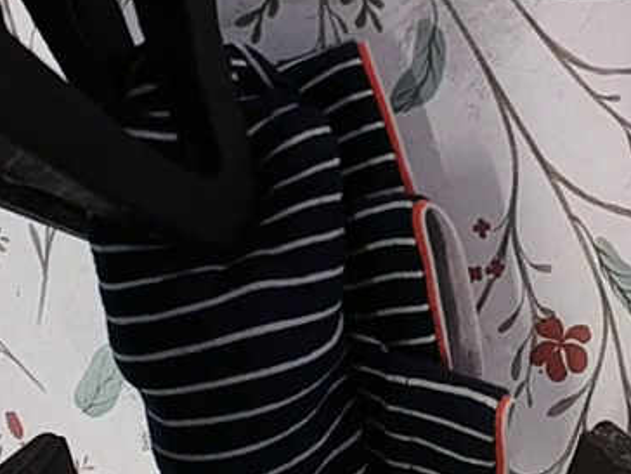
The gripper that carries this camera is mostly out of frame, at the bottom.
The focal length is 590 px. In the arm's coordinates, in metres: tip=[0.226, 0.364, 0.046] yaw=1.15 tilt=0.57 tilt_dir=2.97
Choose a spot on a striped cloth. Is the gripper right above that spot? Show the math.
Striped cloth: pixel (283, 363)
Spot straight below the gripper: (329, 462)
Error right in the image ≈ -0.006 m
Error up in the image ≈ 0.020 m
Image right, in the arm's axes = (cos(yaw), sin(yaw)) = (cos(1.15), sin(1.15)) = (0.408, 0.913)
Image up, in the arm's axes = (-sin(yaw), cos(yaw)) = (-0.913, 0.408)
Move = error right * image right + error up * image up = -0.006 * (0.408, 0.913) + 0.020 * (-0.913, 0.408) = (-0.021, 0.003) m
Goal = tip + move = (0.226, 0.364) + (-0.021, 0.003) = (0.205, 0.367) m
Length of the move = sqrt((-0.021)^2 + 0.003^2) = 0.021 m
Lined up (within 0.02 m)? 0.021 >= 0.02, so no
